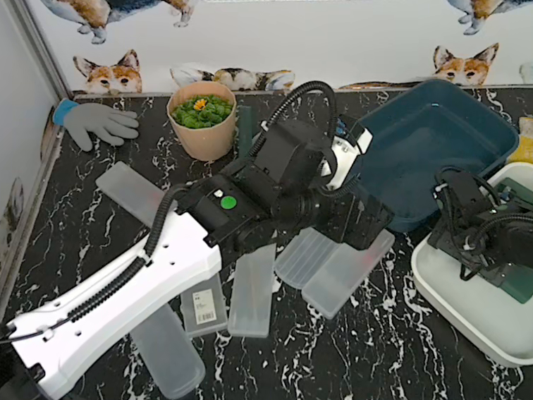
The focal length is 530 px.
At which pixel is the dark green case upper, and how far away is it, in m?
(248, 105), 1.221 m
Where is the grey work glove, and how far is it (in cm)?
(86, 120), 118.6 cm
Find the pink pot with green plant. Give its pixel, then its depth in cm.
(203, 114), 103.3 cm
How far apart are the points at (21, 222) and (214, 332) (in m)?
0.491
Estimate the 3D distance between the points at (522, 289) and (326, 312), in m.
0.336
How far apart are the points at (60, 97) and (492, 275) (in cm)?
100.2
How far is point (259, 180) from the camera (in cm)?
55.6
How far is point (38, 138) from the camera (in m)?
1.182
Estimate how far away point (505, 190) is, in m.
0.846
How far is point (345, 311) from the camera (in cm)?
90.1
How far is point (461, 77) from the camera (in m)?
1.268
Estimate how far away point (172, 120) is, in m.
1.038
